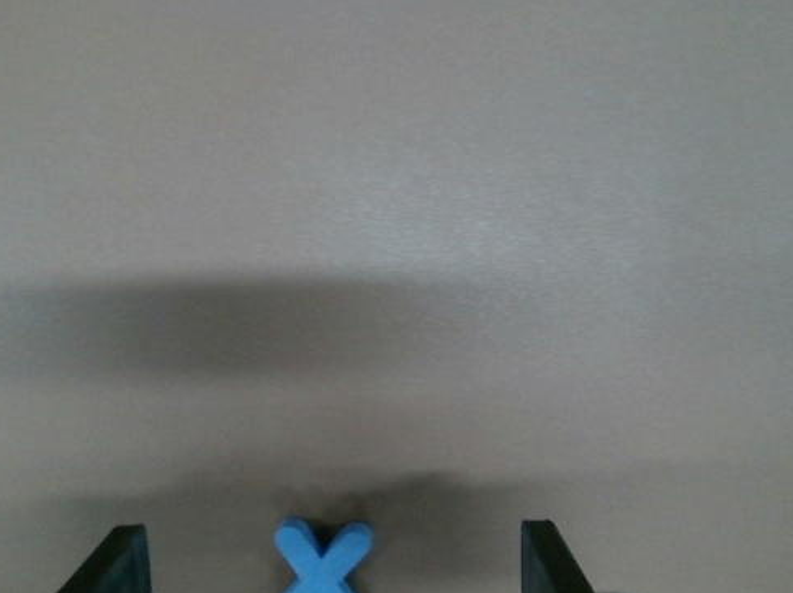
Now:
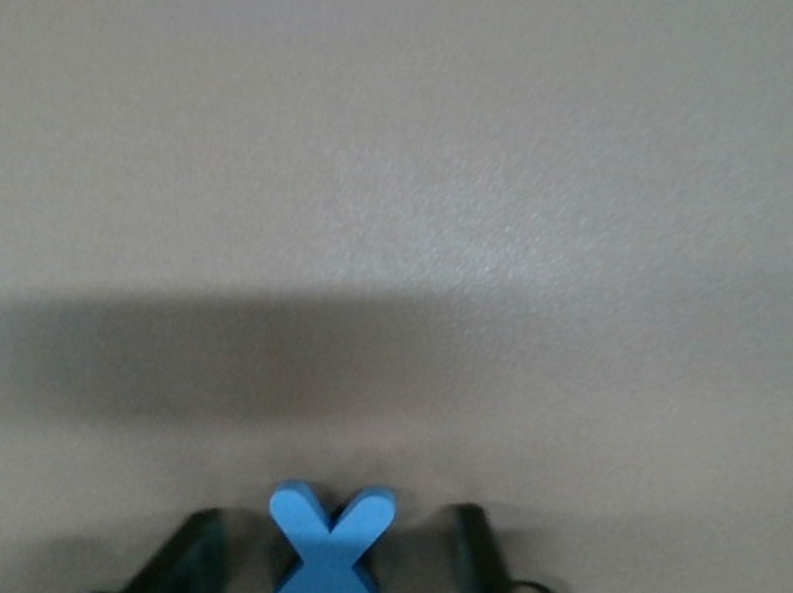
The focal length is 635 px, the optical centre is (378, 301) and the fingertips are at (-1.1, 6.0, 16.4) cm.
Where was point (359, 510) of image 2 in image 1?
[344, 541]
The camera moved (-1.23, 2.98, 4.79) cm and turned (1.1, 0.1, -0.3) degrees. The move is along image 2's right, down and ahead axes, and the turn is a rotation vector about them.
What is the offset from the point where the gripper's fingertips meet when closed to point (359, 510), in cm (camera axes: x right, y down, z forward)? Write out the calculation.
In image 1: (344, 541)
Lens distortion: small
Corrected for the turn = (344, 541) rotated by (-1.1, -0.1, 0.3) degrees = (341, 555)
Disparity in y = 555 - 510 = 45 px
Pixels from centre = 555 - 301 = 254 px
Depth = (focal length * move down - pixels from centre * move ahead) / disparity = (635 * 2.98 - 254 * 4.79) / 45 = (1892.3 - 1216.66) / 45 = 675.64 / 45 = 15.0 cm
Right of the camera = (x - centre x) * depth / focal length = (359 - 378) * 15.0 / 635 = -0.4 cm
Down from the camera = (y - centre y) * depth / focal length = (510 - 301) * 15.0 / 635 = 4.9 cm
From the fingertips = (right, down, depth) - fingertips = (-0.4, 4.9, 15.0) - (-1.1, 6.0, 16.4) = (0.7, -1.1, -1.4) cm
Would the fingertips close on that exact spot? maybe
